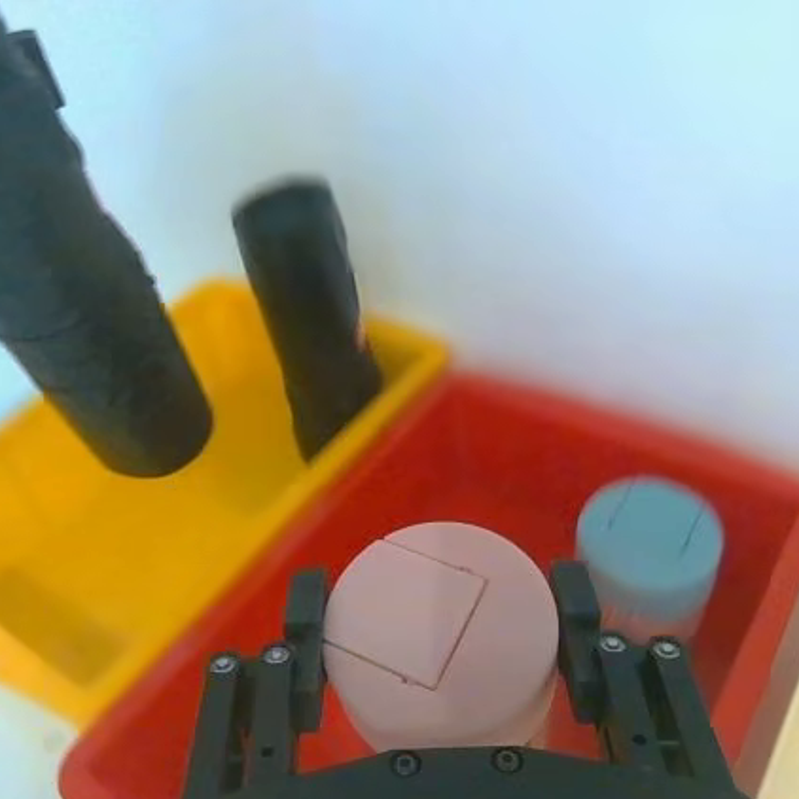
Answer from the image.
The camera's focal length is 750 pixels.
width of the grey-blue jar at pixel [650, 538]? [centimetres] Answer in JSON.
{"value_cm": 5}
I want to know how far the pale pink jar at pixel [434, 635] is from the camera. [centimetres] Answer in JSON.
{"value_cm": 14}
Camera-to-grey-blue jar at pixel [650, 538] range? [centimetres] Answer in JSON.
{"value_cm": 26}
